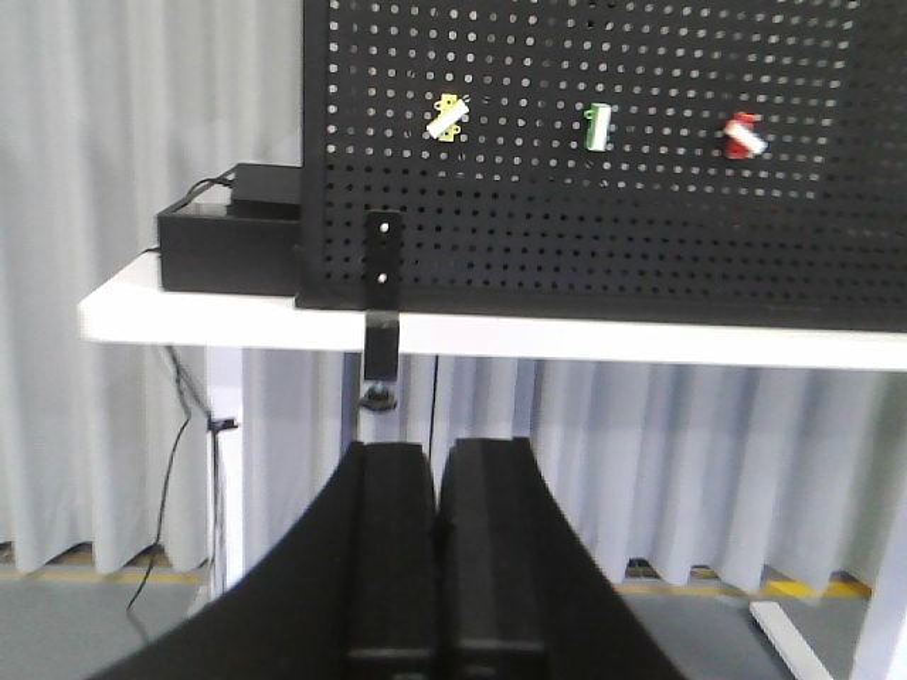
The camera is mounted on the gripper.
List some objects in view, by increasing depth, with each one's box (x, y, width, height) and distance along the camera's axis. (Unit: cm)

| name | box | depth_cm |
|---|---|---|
| yellow and white clip | [427, 94, 42, 48] | 59.0 |
| green and white clip | [584, 103, 28, 49] | 59.2 |
| red and white clip | [724, 112, 44, 48] | 60.5 |
| black pegboard | [299, 0, 608, 330] | 63.6 |
| black box | [157, 164, 143, 132] | 64.8 |
| white curtain | [0, 0, 300, 572] | 126.3 |

